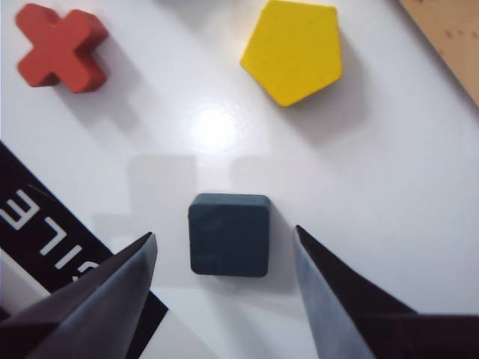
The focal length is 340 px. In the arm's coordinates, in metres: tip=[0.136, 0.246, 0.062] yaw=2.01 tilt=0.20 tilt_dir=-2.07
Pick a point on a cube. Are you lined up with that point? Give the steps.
Cube: pixel (228, 232)
Spot straight below the gripper: (223, 239)
Error right in the picture ~ 0.003 m
Error up in the picture ~ 0.003 m
Picture right, in the arm's axes = (cos(yaw), sin(yaw)) = (cos(2.01), sin(2.01)) = (-0.425, 0.905)
Picture up, in the arm's axes = (-sin(yaw), cos(yaw)) = (-0.905, -0.425)
Move = error right * picture right + error up * picture up = 0.003 * (-0.425, 0.905) + 0.003 * (-0.905, -0.425) = (-0.004, 0.001) m
Goal = tip + move = (0.136, 0.246) + (-0.004, 0.001) = (0.132, 0.247) m
Length of the move = sqrt((-0.004)**2 + 0.001**2) = 0.004 m
Lined up (within 0.02 m)? 0.004 < 0.02, so yes
